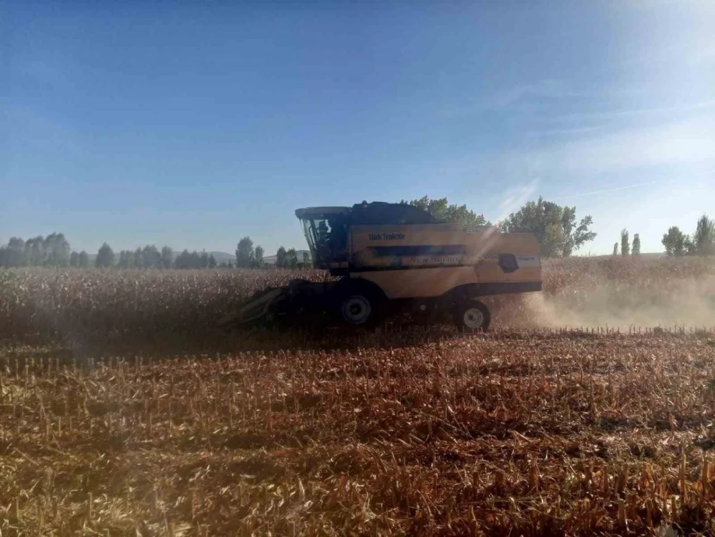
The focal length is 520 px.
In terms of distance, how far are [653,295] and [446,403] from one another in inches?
518

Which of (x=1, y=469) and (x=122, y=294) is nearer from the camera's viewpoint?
(x=1, y=469)

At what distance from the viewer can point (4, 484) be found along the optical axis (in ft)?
11.9

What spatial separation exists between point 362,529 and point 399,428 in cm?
165

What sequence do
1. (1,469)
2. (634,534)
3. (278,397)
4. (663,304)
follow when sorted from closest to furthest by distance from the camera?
1. (634,534)
2. (1,469)
3. (278,397)
4. (663,304)

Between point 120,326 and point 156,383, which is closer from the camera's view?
point 156,383

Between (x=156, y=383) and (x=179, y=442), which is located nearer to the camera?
(x=179, y=442)

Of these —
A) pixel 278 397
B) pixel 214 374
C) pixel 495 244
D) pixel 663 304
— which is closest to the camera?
pixel 278 397

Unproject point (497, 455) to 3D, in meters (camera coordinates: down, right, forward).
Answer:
(1.44, 1.08, 3.99)

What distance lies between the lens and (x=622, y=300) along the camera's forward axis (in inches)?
600

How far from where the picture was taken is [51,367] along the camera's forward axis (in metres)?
6.99

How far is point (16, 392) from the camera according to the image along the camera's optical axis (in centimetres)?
572

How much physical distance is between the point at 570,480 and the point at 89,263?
1760cm

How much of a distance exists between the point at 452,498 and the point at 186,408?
9.84 feet

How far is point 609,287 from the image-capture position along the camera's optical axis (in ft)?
52.0

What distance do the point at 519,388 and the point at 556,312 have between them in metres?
9.05

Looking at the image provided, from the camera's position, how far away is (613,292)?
1553cm

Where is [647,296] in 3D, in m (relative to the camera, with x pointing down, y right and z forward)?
(0.84, 8.63, 15.39)

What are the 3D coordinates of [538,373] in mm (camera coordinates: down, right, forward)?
(1269, 2196, 6273)

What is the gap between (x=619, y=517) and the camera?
3008 millimetres

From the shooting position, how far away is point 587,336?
9352mm

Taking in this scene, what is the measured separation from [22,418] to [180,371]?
192cm

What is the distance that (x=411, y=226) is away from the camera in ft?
34.4
